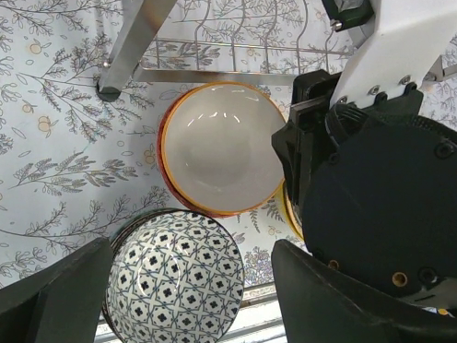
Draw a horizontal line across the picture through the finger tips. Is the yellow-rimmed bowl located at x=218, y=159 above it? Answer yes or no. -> Yes
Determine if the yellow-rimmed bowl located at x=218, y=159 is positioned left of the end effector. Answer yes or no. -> No
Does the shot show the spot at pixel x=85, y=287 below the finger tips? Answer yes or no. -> Yes
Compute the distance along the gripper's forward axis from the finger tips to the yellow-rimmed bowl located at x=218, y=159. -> Roughly 187 mm
